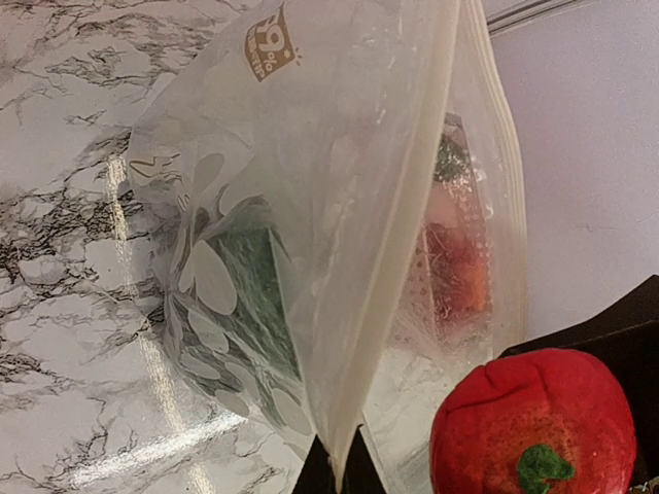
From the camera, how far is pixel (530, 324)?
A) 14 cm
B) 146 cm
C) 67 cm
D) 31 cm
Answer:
C)
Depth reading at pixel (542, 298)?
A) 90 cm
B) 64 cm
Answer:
B)
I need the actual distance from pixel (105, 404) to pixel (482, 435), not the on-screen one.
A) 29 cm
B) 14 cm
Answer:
A)
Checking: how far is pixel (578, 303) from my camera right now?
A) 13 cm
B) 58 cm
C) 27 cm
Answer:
B)
